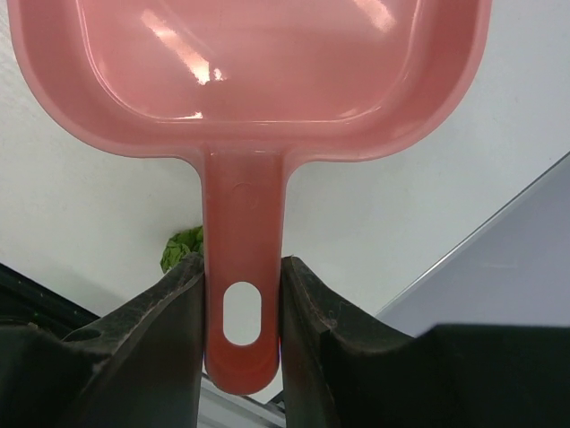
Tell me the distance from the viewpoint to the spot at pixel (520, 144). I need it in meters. 0.347
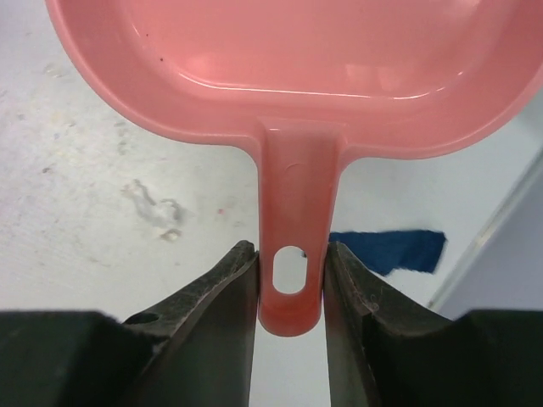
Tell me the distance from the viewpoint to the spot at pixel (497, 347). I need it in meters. 0.030
